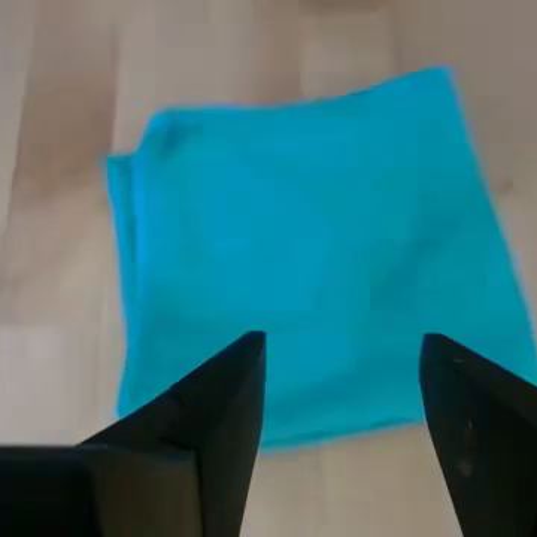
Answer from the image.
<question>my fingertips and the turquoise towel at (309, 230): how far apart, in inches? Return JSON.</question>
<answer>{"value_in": 4.2}</answer>
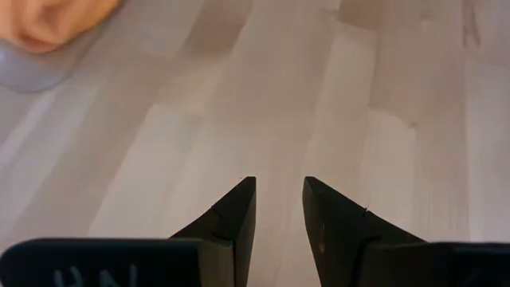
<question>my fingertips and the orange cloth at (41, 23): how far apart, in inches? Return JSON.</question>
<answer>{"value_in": 9.9}</answer>
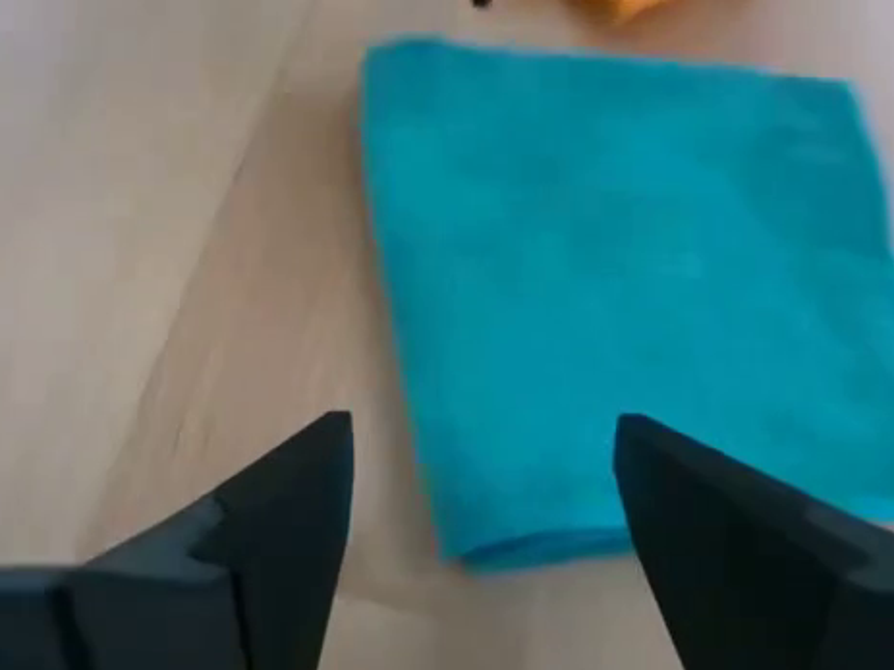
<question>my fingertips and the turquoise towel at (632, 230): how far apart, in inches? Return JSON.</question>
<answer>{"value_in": 3.8}</answer>
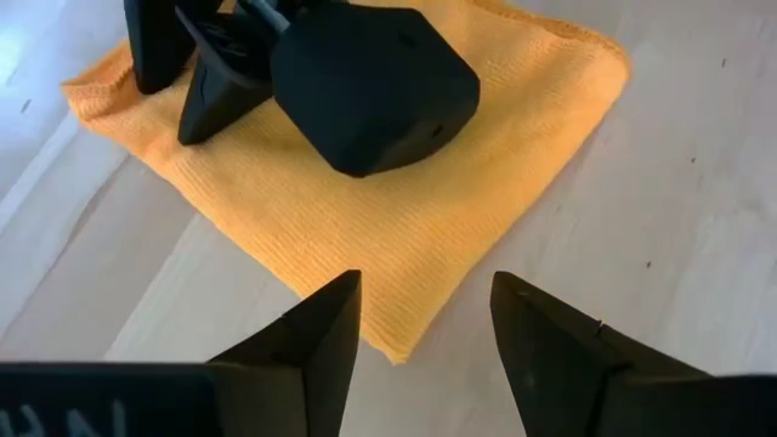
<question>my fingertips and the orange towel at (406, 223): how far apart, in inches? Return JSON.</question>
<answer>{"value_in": 1.8}</answer>
